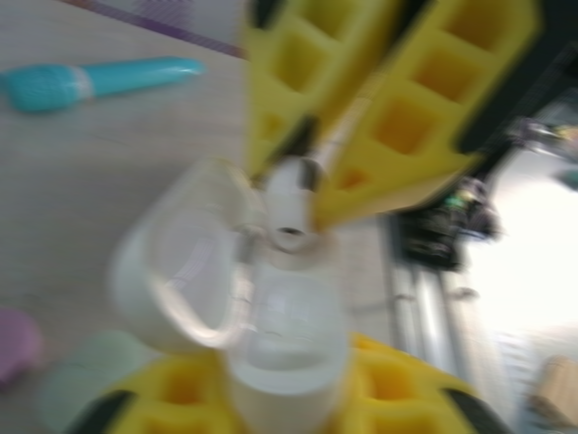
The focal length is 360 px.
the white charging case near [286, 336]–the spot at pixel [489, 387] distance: 12 in
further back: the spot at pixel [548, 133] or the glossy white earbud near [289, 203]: the spot at pixel [548, 133]
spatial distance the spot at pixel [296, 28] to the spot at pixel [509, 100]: 2 in
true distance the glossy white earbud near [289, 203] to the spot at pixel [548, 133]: 34 in
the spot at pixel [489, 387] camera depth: 11 in
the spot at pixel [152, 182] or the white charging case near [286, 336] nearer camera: the white charging case near [286, 336]
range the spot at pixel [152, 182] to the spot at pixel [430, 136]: 13 in
